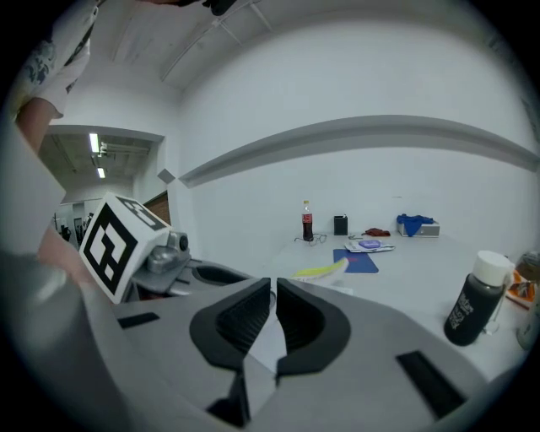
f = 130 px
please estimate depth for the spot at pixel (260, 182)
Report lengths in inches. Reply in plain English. Measured from the camera, the spot at pixel (260, 182) is 44.3 in away.
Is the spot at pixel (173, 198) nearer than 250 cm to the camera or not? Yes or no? Yes.
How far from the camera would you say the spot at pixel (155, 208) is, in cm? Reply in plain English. Looking through the camera, the spot at pixel (155, 208) is about 263.7 cm away.
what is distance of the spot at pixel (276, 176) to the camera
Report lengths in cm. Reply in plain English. The estimated depth of the spot at pixel (276, 176) from the camera is 104.8 cm.
